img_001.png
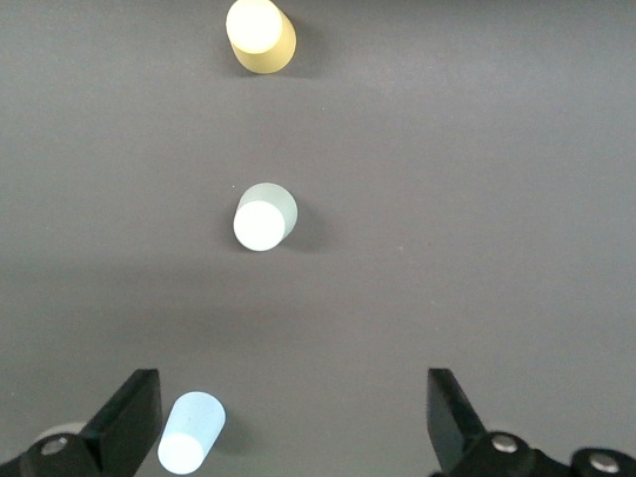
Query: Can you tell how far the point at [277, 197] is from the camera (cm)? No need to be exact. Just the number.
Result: 53
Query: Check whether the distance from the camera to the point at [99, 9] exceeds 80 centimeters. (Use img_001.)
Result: No
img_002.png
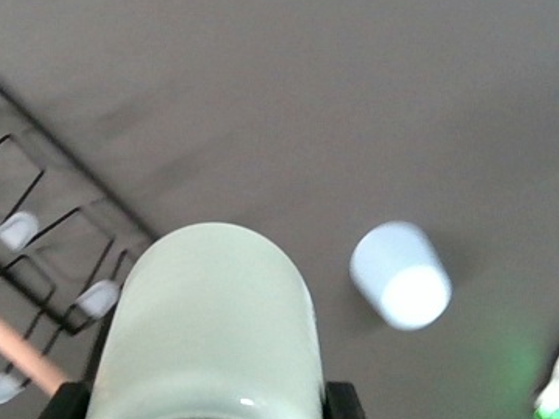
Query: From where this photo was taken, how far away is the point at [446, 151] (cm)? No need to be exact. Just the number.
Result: 57
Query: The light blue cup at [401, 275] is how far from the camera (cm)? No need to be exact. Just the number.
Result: 51
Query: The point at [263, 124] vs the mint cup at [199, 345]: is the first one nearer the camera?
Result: No
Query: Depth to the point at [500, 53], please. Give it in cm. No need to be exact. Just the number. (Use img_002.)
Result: 55
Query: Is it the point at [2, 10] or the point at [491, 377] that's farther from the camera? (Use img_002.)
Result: point at [491, 377]
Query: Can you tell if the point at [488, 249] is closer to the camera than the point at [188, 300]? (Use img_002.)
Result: No
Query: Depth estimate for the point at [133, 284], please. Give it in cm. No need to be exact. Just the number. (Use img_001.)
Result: 61
